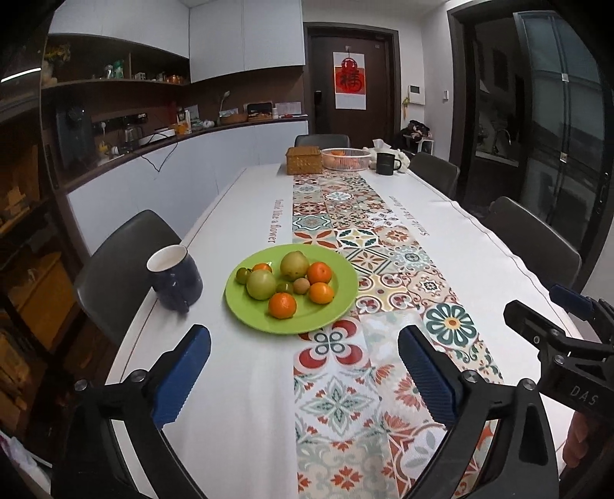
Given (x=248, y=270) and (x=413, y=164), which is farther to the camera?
(x=413, y=164)

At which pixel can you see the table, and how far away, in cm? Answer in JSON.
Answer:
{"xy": [238, 384], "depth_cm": 25.8}

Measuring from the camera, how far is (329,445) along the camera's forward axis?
19.2 cm

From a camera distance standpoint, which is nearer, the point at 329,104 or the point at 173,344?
the point at 173,344

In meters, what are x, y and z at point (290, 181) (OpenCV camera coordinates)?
(-0.055, -0.319, 0.915)

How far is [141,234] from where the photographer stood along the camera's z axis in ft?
1.589

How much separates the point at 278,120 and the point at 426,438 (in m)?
2.153

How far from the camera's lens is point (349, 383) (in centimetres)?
25.5

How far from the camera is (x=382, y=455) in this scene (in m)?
0.175

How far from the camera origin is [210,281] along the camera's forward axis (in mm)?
427

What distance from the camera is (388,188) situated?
0.820 meters

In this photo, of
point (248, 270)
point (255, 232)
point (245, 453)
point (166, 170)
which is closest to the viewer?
point (245, 453)

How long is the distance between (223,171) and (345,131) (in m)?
1.334

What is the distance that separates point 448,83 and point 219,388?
96.76 inches

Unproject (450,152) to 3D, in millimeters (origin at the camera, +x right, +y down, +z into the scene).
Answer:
(1287, -955, 1630)

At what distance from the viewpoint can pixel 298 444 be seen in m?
0.195

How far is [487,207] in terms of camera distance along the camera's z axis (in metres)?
1.825

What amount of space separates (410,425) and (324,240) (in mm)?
409
